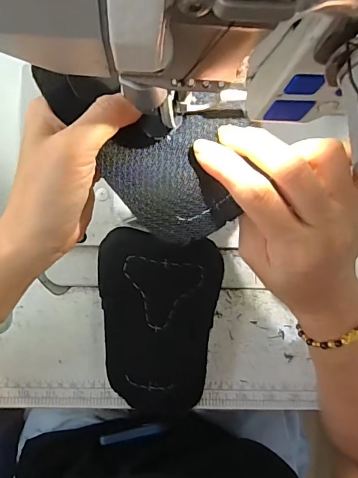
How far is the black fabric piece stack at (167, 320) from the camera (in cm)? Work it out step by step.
Opposite edges: (143, 231), (143, 414)
Physical size ≈ 16.8 cm
Size in pixels = 414 − 231 = 183 px
Focal length ≈ 410 px
Distance = focal length × physical size ÷ size in pixels = 410 × 16.8 ÷ 183 = 37.6 cm
